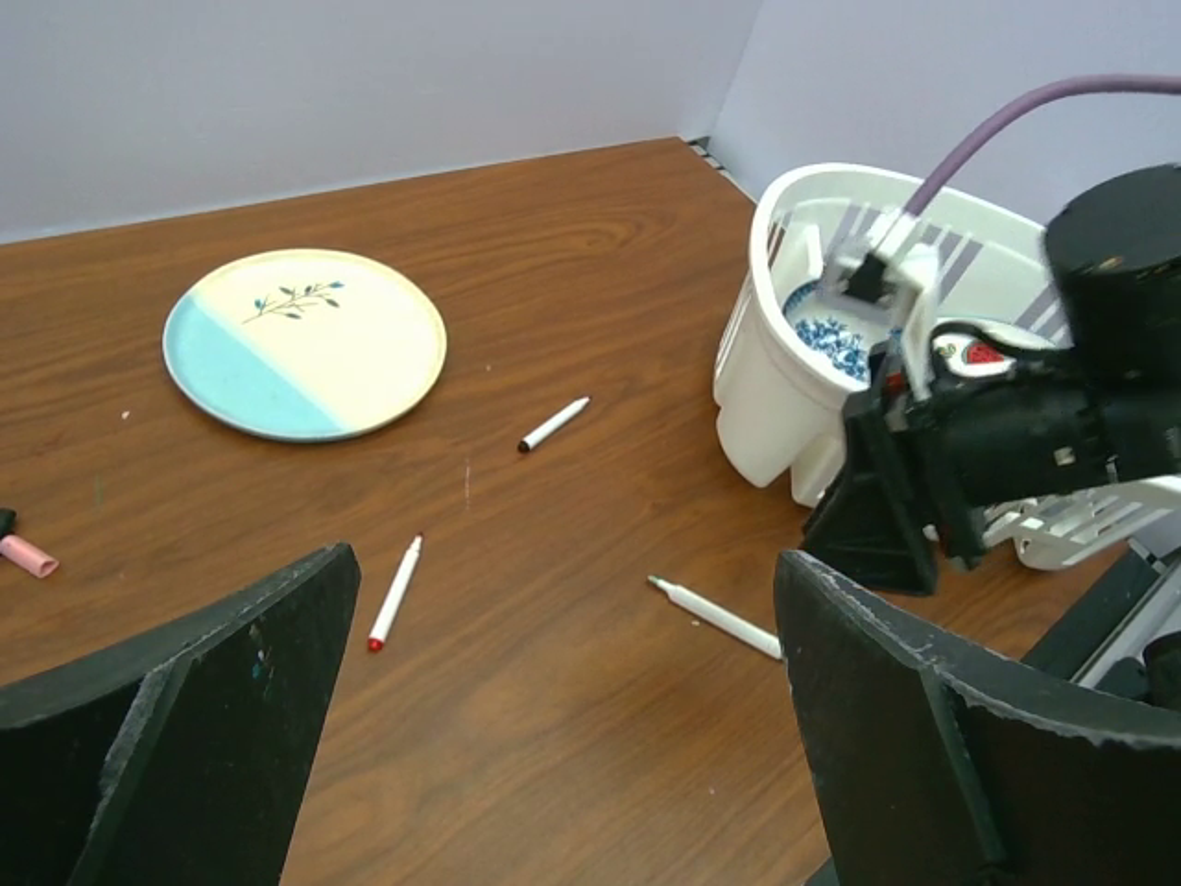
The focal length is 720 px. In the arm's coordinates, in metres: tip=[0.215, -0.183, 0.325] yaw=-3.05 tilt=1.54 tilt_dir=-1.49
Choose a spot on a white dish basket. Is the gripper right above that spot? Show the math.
White dish basket: at (781, 392)
Where the gripper would land: (453, 859)
Error right in the image: about 0.188 m
Error up in the image: about 0.282 m
Image right, in the arm's axes = (cos(yaw), sin(yaw)) = (cos(-3.05), sin(-3.05)) = (-0.996, -0.091)
Image up, in the arm's axes = (-sin(yaw), cos(yaw)) = (0.091, -0.996)
Move = error right * image right + error up * image up = 0.188 * (-0.996, -0.091) + 0.282 * (0.091, -0.996) = (-0.162, -0.298) m
New position = tip + move = (0.215, -0.183) + (-0.162, -0.298) = (0.053, -0.481) m
Length of the move = sqrt((-0.162)^2 + (-0.298)^2) = 0.339 m
Lined up (within 0.02 m)? 0.339 >= 0.02, so no
